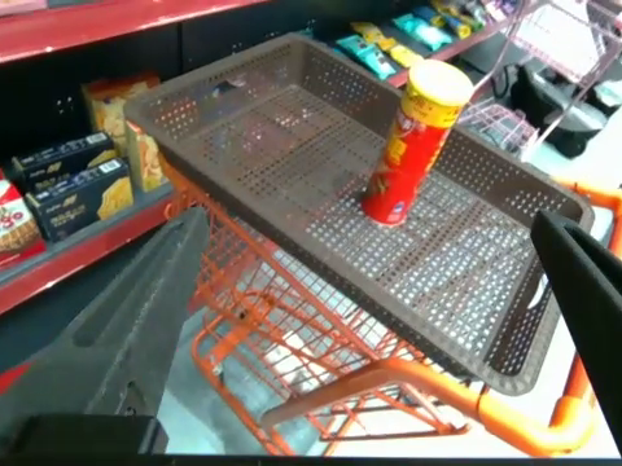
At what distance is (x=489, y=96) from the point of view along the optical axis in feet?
6.368

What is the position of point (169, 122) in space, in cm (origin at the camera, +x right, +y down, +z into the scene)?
(-18.4, -14.4, 56.2)

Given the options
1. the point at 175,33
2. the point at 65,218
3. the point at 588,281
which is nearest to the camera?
the point at 588,281

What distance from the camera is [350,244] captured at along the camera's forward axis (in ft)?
1.754

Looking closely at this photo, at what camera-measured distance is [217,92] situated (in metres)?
0.605

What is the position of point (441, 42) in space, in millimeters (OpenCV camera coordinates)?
(432, -637, 1371)

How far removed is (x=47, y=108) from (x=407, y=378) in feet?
2.543

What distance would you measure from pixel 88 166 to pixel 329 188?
0.468 metres

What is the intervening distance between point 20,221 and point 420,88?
62.3 centimetres

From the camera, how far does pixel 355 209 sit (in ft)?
1.875

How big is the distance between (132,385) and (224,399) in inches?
40.18

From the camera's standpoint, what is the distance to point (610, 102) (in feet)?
6.683

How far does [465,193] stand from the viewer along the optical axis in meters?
0.638

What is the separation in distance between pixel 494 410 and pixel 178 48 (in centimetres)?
94.8

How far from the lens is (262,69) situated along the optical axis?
653 mm

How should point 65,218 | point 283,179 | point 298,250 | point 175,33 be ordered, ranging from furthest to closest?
1. point 175,33
2. point 65,218
3. point 283,179
4. point 298,250

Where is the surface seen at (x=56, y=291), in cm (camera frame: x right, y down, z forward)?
(-53.7, 12.5, 92.8)

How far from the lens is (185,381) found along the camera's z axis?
110.4cm

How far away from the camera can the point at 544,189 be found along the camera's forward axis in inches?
23.11

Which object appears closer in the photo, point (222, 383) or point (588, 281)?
point (588, 281)

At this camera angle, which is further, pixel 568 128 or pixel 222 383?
pixel 568 128

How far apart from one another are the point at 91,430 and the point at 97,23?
59.4 cm
